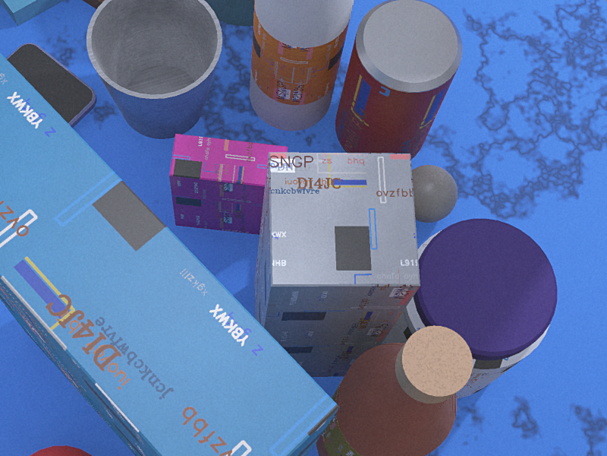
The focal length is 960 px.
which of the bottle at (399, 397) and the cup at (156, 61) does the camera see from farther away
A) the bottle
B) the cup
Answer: B
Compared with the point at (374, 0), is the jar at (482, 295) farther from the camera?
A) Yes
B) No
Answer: B
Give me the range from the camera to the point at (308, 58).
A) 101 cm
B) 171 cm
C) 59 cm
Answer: C
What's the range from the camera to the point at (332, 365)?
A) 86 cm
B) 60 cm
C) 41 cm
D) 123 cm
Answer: B
